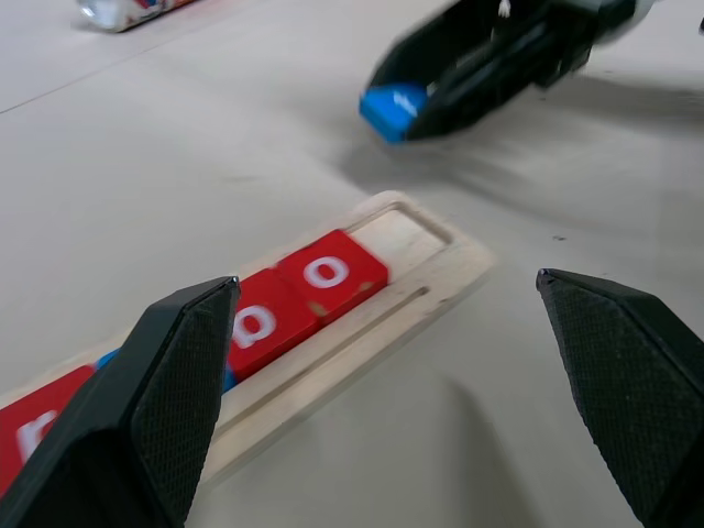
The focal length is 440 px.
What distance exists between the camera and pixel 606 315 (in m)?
0.077

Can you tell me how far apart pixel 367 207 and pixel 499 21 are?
10.9 centimetres

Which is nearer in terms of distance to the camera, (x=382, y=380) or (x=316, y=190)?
(x=382, y=380)

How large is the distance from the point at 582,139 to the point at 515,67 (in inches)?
2.86

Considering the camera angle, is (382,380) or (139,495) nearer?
(139,495)

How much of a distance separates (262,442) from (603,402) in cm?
8.5

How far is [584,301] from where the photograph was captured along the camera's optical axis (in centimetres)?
8.4

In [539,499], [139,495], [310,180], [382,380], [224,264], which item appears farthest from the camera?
[310,180]

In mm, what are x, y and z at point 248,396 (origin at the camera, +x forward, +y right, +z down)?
(127, -31, 39)

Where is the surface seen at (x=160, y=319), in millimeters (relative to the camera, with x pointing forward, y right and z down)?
(73, -33, 9)

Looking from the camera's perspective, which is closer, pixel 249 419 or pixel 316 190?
pixel 249 419

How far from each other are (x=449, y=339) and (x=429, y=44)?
0.141 m

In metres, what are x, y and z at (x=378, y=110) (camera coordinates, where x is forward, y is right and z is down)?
(0.189, 0.011, -0.068)

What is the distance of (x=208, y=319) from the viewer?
0.274 ft

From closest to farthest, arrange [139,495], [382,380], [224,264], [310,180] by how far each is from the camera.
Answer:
[139,495] → [382,380] → [224,264] → [310,180]

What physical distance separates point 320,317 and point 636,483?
0.094 m

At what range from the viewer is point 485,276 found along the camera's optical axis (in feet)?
0.530

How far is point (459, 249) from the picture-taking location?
0.169 meters

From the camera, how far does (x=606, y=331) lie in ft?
0.252

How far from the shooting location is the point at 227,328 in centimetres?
9.5

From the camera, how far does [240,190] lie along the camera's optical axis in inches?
7.97

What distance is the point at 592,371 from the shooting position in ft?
0.268
